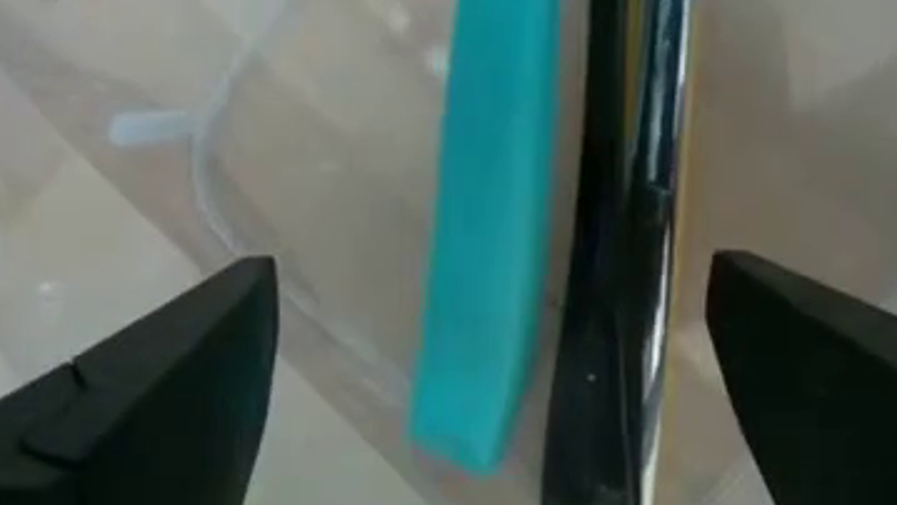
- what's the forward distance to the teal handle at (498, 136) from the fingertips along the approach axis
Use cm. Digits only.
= 0.9
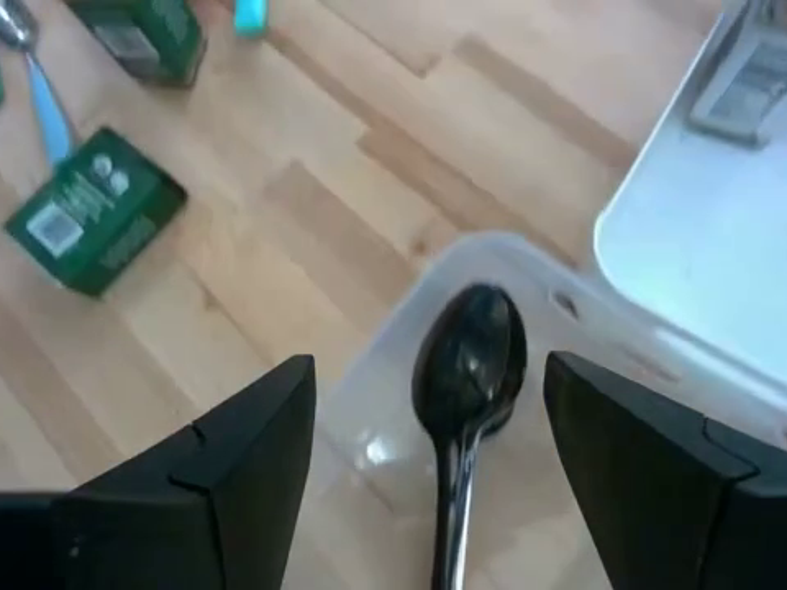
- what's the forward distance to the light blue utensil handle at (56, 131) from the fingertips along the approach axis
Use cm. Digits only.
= 24.5
